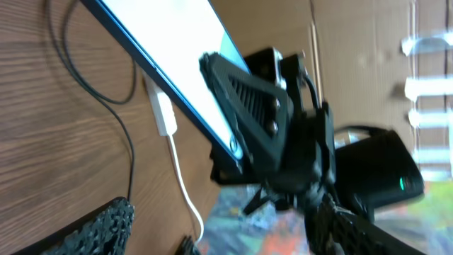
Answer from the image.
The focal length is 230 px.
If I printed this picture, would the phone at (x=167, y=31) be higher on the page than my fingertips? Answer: yes
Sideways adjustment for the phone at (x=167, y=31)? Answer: left by 2.8 centimetres
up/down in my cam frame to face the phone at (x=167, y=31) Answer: up
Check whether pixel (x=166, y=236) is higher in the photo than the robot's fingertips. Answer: no
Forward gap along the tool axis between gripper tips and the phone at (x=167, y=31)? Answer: 4.9 centimetres
